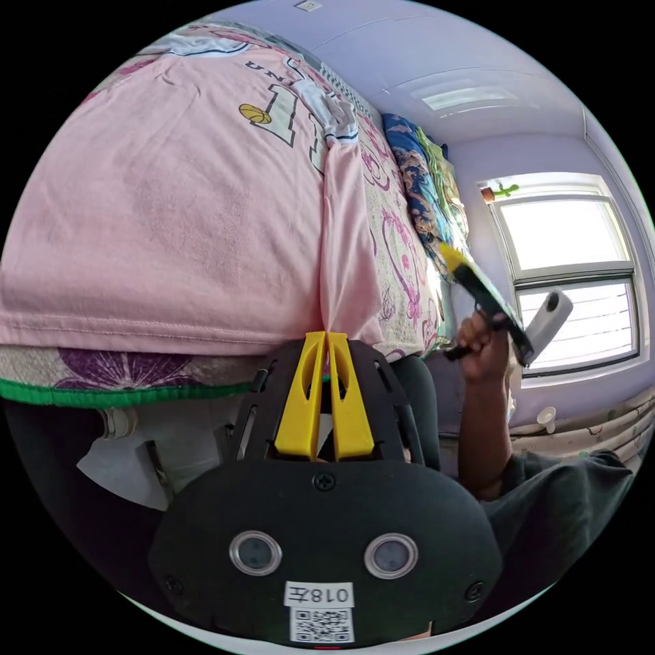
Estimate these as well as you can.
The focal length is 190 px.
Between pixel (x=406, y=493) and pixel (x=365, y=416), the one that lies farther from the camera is pixel (x=365, y=416).
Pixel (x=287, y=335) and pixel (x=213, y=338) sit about 7.3 centimeters from each other.
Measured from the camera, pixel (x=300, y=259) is 18.9 centimeters away.
